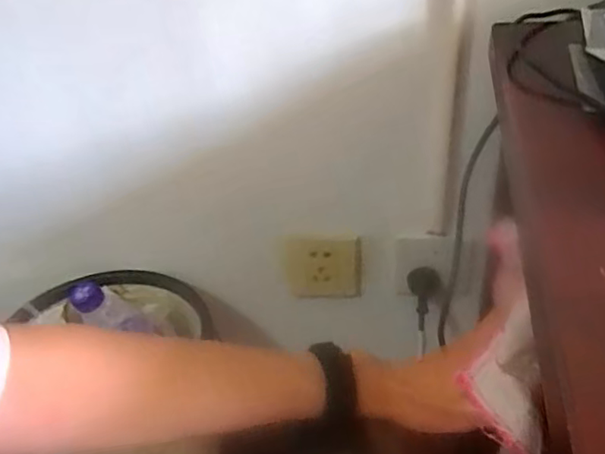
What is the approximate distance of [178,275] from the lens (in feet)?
2.49

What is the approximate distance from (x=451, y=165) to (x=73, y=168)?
0.45 metres

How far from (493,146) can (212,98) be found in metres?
0.29

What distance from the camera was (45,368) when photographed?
337mm

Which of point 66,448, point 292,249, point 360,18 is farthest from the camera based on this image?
point 292,249

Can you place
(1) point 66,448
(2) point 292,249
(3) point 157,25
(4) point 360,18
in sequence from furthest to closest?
(2) point 292,249
(3) point 157,25
(4) point 360,18
(1) point 66,448

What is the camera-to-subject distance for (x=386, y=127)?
61.0 centimetres

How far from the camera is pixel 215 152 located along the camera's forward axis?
67.6cm

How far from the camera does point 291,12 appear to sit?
0.56 m

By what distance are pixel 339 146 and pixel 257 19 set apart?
0.476ft

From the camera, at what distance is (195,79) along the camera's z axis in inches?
25.12

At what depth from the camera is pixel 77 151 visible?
0.74m

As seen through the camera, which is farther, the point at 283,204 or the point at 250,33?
the point at 283,204

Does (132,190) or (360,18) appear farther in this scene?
(132,190)

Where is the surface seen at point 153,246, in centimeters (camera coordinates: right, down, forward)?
(-18.2, 2.5, 75.2)

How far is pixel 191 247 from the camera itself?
735 mm

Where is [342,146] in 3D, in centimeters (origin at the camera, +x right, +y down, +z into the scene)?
(4.3, -8.2, 63.5)

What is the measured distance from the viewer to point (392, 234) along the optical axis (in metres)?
0.67

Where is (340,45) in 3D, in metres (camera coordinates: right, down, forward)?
(0.036, -0.165, 0.570)

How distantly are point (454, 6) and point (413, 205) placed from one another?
204mm

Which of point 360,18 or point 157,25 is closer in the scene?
point 360,18

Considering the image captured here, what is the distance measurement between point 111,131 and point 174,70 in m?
0.12

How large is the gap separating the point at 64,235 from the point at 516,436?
616mm
